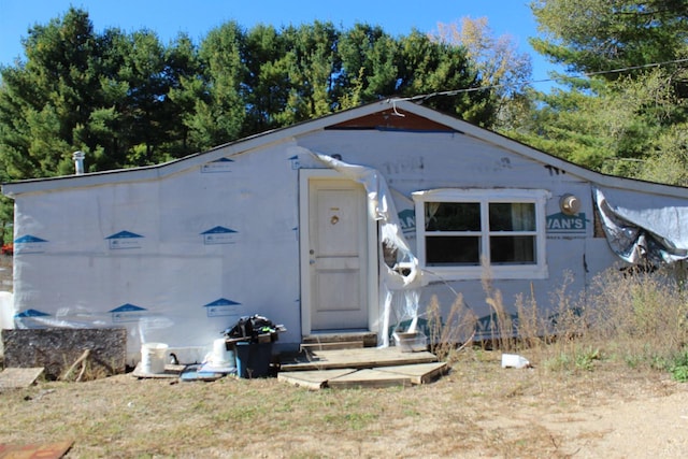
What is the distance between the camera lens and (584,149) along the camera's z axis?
18734 mm

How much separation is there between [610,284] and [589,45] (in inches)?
506

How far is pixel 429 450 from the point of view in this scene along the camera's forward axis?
14.0 ft

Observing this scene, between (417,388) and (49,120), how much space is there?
16.4 metres

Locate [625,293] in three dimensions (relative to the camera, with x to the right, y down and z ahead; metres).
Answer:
(3.71, 0.85, 7.41)

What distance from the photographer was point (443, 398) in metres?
5.72

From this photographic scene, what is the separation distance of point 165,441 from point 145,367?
97.3 inches

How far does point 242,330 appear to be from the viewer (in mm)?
6723

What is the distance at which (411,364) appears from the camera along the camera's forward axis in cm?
694

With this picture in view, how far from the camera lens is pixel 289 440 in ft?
14.9

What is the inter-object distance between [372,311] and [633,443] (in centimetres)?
400

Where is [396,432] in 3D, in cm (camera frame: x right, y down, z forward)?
(44, 170, 469)

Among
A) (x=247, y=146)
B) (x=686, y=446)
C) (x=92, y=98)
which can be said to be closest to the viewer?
(x=686, y=446)

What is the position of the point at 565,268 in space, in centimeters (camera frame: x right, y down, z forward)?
(336, 59, 849)

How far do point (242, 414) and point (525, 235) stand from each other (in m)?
5.11

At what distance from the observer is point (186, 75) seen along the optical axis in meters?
20.4

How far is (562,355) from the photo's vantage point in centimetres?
680

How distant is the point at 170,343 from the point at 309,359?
6.18ft

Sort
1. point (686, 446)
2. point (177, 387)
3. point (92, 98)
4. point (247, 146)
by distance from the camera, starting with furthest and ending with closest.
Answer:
point (92, 98) > point (247, 146) > point (177, 387) > point (686, 446)

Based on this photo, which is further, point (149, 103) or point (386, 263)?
point (149, 103)

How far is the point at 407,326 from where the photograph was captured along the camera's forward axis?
7773 millimetres

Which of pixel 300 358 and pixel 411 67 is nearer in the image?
pixel 300 358

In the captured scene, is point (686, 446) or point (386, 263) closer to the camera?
point (686, 446)
